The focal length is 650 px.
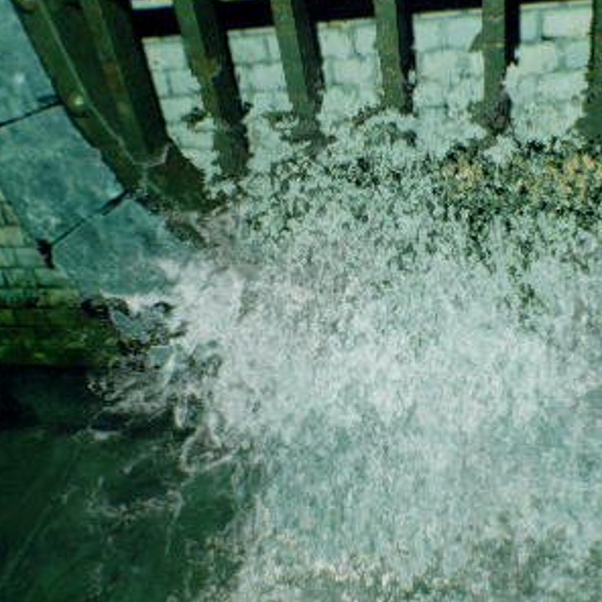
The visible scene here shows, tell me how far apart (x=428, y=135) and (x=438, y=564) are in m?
1.47

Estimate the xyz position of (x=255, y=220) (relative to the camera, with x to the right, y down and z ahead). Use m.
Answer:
(-0.15, -0.29, 2.41)

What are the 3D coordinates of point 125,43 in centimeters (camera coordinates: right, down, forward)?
(-55, -82, 220)

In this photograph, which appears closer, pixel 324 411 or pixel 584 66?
pixel 584 66

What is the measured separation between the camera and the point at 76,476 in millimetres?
2803

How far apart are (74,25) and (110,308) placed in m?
0.97

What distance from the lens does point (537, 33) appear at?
2023mm

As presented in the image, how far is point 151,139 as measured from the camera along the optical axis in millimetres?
2340

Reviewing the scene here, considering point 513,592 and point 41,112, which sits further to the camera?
point 41,112

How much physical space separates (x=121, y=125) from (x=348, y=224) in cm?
85

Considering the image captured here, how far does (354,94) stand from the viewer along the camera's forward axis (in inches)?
90.0

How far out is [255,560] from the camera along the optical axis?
91.4 inches

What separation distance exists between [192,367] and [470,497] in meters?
1.14

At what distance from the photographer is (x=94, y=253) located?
2.50m

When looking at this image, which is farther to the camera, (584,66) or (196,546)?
(196,546)

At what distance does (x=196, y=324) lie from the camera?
2456 mm

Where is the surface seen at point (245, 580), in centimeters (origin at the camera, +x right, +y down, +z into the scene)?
(-18, 97, 227)

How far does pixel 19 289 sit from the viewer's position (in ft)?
10.0

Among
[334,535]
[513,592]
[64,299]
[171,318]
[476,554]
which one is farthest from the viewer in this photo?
[64,299]

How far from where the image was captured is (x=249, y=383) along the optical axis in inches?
97.1

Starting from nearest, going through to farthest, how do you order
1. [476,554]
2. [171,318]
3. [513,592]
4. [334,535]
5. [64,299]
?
[513,592] → [476,554] → [334,535] → [171,318] → [64,299]

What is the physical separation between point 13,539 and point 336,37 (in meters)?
2.22

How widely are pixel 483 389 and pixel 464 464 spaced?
0.32m
